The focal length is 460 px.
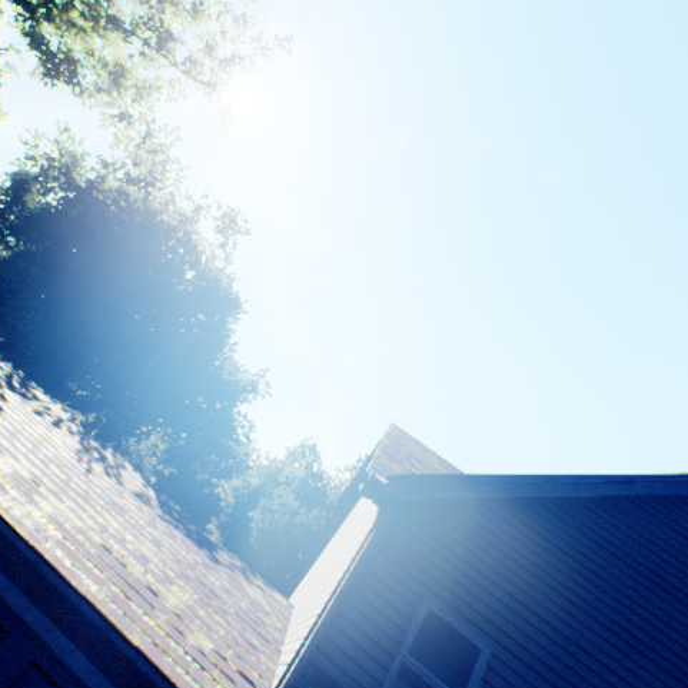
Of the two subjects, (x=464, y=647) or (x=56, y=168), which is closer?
(x=464, y=647)

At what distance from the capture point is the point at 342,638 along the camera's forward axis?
5.93m

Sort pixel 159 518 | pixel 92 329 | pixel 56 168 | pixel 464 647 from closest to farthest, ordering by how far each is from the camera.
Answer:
1. pixel 159 518
2. pixel 464 647
3. pixel 56 168
4. pixel 92 329

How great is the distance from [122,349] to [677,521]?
32.3 metres

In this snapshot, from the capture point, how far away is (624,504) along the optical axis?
816 cm

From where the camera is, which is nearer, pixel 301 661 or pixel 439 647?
pixel 301 661

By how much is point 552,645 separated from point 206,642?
4677 mm

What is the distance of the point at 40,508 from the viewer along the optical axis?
536 centimetres

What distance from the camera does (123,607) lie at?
4720 mm

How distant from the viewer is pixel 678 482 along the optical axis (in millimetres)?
8183

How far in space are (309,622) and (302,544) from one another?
1229 inches

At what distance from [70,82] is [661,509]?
16293mm

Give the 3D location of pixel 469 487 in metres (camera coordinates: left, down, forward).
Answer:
(-1.88, 2.18, 7.17)

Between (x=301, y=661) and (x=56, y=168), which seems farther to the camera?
(x=56, y=168)

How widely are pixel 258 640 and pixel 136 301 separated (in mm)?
30177

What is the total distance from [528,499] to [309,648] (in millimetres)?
4198

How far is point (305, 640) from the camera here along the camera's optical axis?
581 centimetres

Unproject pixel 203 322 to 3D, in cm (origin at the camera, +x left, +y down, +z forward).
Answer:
(1201, -183, 3790)

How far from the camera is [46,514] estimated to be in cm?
534

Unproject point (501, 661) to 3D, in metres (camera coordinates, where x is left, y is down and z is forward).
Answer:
(-2.05, 4.21, 6.26)

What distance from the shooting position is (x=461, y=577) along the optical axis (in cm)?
676

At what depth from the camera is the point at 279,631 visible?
26.1ft

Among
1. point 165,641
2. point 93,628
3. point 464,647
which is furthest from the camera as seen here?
point 464,647
